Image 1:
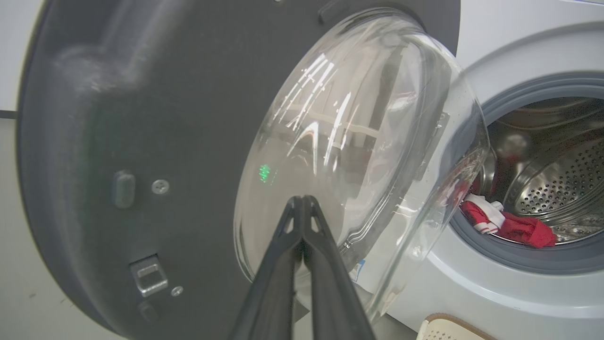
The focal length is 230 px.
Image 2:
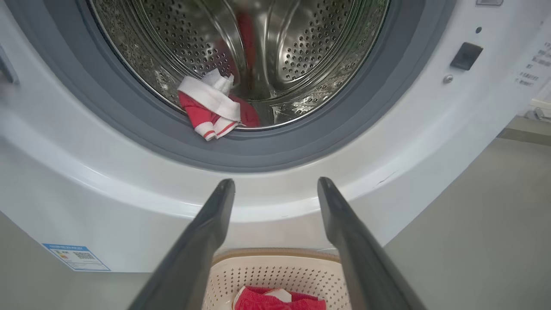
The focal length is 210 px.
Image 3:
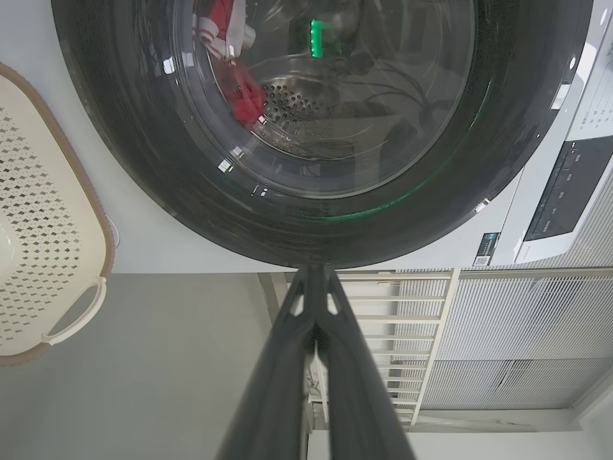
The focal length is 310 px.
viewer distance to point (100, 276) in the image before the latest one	0.396 m
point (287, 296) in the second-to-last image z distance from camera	0.376 m
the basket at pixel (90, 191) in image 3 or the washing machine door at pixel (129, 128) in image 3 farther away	The basket
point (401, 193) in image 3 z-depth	0.368 m
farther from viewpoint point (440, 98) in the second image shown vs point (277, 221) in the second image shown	Point (277, 221) in the second image shown
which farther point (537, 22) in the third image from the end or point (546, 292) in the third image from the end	Point (546, 292) in the third image from the end
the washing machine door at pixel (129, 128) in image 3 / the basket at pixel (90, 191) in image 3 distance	0.160 m
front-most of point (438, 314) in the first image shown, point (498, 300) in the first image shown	Point (498, 300) in the first image shown
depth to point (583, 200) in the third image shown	0.404 m
